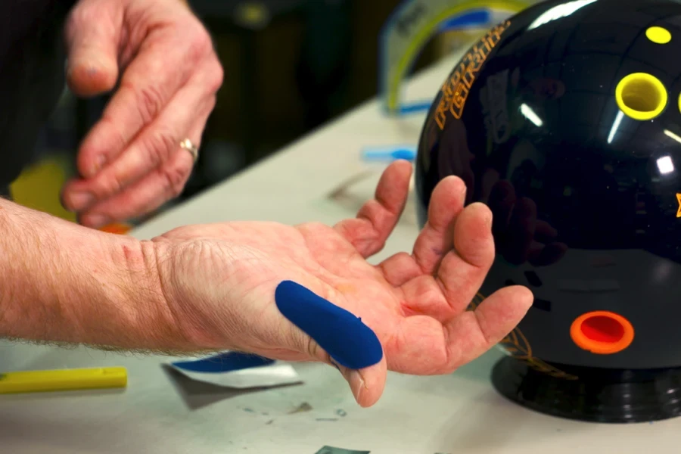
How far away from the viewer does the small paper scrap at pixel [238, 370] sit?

681 mm

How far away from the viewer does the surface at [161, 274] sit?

590 mm

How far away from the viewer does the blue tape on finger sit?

546 mm

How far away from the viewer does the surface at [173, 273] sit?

585 mm

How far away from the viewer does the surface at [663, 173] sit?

588 mm

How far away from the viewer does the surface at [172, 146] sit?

730 mm

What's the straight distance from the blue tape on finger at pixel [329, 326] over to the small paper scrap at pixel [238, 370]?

148 mm

